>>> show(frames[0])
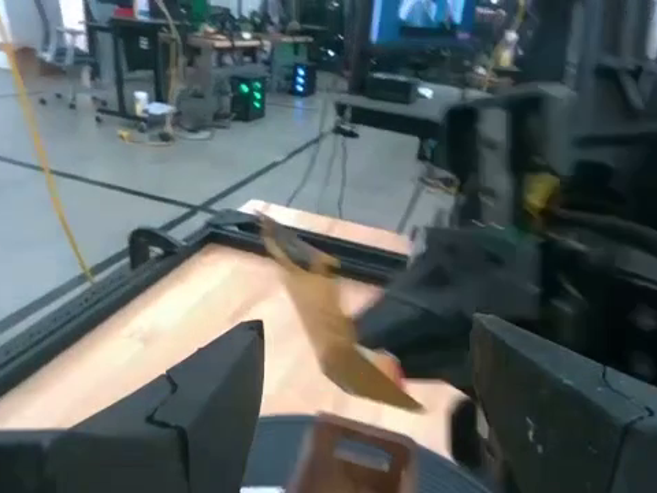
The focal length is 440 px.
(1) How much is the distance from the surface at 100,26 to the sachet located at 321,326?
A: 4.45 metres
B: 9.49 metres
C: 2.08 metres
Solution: A
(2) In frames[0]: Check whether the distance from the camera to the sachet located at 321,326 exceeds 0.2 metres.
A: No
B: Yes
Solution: A
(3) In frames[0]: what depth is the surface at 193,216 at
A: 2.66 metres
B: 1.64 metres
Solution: A
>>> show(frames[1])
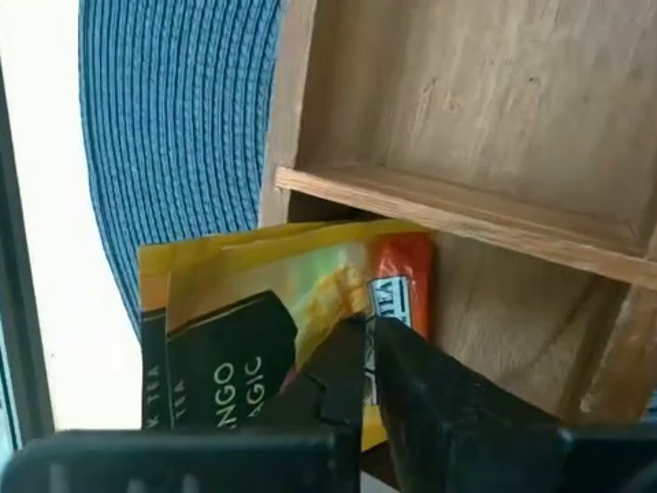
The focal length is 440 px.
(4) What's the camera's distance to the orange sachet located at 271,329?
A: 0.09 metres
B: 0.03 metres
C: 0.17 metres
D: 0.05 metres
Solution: A
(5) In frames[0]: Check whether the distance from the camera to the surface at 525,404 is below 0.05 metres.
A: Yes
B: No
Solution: B
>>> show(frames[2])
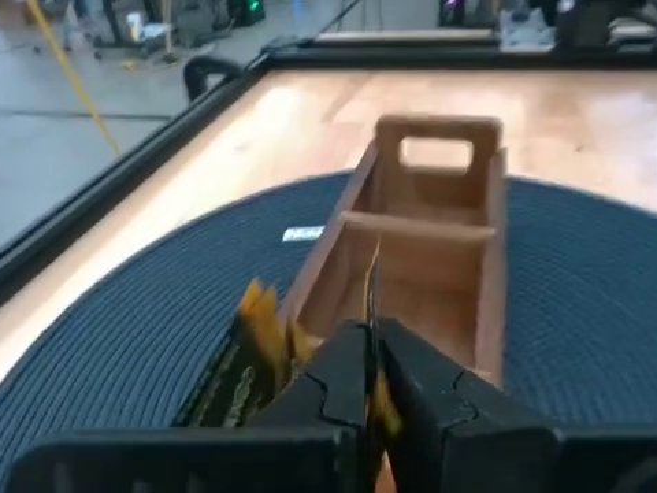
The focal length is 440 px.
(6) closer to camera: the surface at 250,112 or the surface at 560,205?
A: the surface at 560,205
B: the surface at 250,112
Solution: A
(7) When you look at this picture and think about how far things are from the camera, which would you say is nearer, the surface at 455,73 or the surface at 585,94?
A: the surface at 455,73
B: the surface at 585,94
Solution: B
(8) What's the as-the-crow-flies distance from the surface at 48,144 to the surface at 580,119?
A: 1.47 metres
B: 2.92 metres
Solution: B
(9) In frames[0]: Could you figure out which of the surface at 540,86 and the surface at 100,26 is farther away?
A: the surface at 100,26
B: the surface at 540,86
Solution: A
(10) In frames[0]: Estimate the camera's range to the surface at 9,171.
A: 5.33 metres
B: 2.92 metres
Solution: B
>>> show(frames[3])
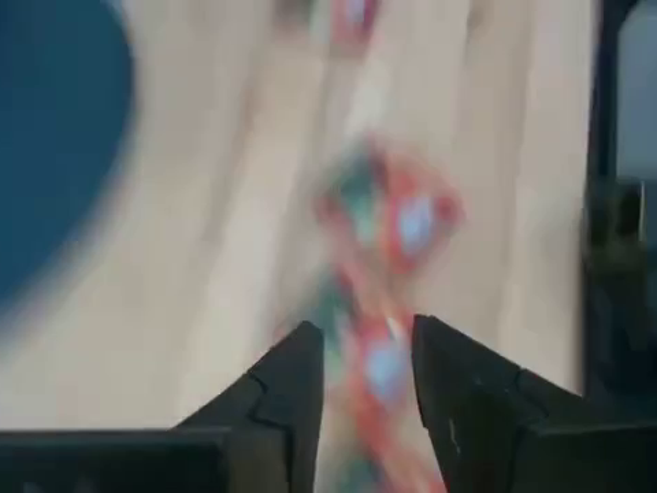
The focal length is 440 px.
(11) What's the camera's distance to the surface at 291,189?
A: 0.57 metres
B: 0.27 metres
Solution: B
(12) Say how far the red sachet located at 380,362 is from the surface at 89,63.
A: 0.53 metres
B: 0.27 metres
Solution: B
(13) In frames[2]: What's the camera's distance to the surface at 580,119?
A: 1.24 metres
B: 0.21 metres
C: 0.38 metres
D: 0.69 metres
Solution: C
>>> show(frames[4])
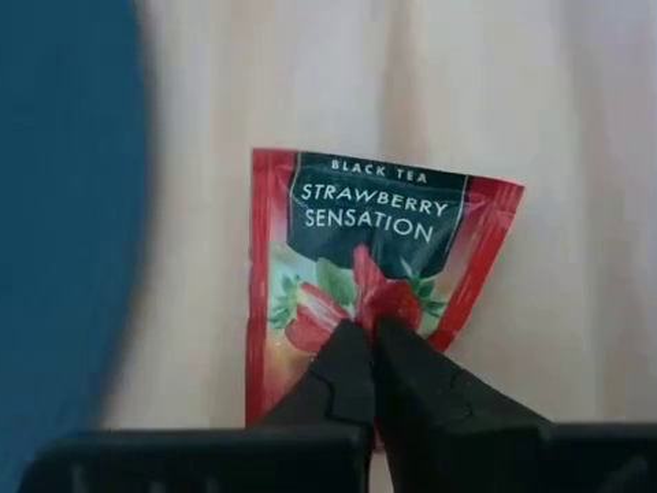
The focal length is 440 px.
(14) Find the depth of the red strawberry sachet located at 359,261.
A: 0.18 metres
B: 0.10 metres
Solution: B
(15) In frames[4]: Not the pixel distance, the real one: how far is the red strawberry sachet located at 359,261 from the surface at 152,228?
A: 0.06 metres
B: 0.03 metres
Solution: A
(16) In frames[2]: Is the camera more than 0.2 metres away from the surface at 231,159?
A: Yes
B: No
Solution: A
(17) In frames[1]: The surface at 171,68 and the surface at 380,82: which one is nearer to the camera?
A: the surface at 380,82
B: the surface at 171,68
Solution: A
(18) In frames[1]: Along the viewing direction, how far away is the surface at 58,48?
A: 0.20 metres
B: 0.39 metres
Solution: A
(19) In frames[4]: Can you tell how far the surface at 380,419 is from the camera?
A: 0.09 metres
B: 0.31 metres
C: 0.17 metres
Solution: A
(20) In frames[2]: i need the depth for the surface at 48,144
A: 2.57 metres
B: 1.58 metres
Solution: A
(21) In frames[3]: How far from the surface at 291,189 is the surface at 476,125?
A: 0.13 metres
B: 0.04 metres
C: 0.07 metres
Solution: A
